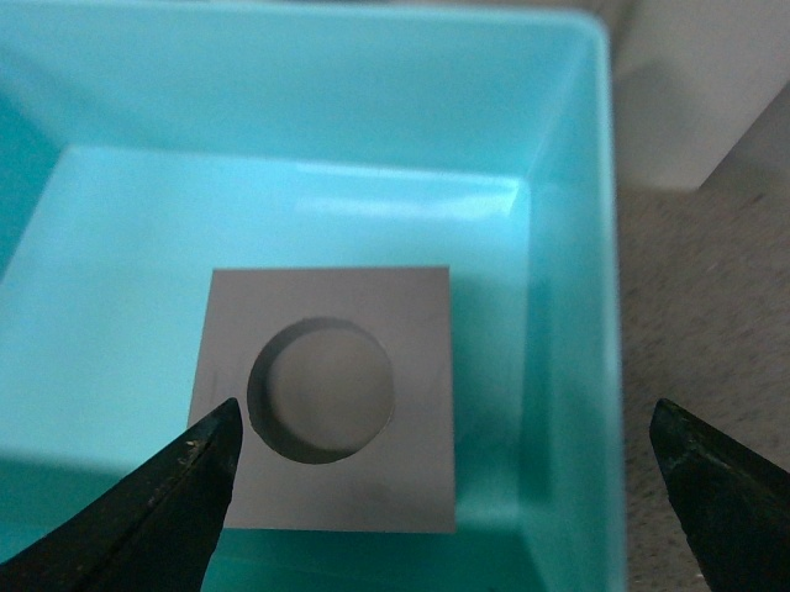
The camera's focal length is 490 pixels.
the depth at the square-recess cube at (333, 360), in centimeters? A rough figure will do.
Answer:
Somewhere near 18 cm.
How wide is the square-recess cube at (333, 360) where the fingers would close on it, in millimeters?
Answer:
About 88 mm across.
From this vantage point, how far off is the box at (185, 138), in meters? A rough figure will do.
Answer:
It's roughly 0.29 m from the lens.
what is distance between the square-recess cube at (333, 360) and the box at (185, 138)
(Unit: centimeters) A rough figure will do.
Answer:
Around 19 cm.
